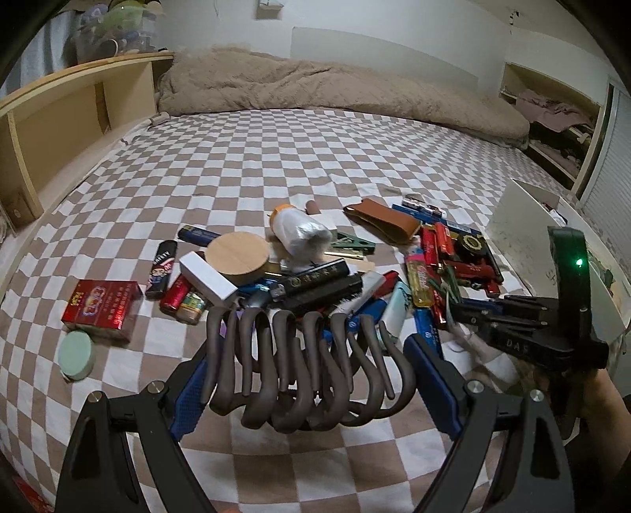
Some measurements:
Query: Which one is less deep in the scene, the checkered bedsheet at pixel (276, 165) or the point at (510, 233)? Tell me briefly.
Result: The point at (510, 233), by the look of it.
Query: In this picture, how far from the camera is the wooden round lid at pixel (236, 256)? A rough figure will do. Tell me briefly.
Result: About 23cm.
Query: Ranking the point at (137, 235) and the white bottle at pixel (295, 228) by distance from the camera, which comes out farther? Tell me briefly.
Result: the point at (137, 235)
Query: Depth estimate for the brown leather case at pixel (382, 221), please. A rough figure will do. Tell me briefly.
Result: The depth is 30cm.
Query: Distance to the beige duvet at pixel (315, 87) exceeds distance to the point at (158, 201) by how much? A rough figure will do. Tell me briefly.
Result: Roughly 45cm.
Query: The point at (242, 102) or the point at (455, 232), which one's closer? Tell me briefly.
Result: The point at (455, 232) is closer.
